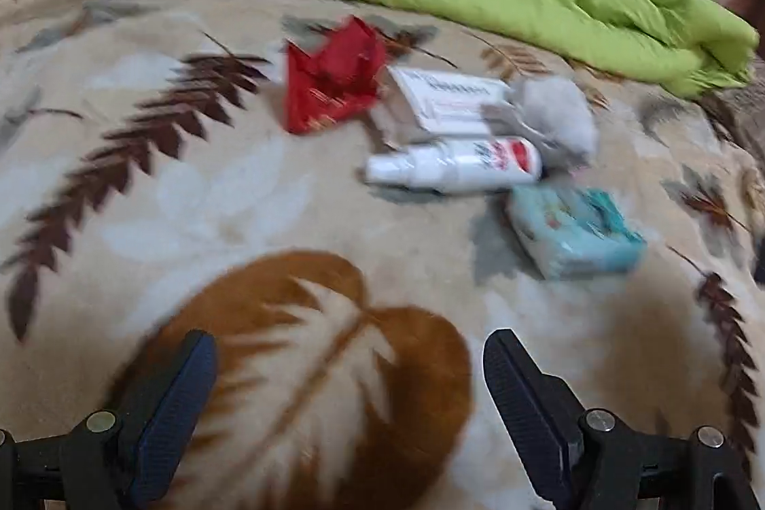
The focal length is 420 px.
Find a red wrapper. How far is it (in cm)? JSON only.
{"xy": [333, 82], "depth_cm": 24.1}
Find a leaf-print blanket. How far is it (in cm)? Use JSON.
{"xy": [73, 180], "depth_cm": 16.7}
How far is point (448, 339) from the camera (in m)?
0.16
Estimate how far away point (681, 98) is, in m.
0.49
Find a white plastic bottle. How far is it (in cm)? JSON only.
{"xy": [499, 162], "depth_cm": 21.2}
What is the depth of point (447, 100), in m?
0.23
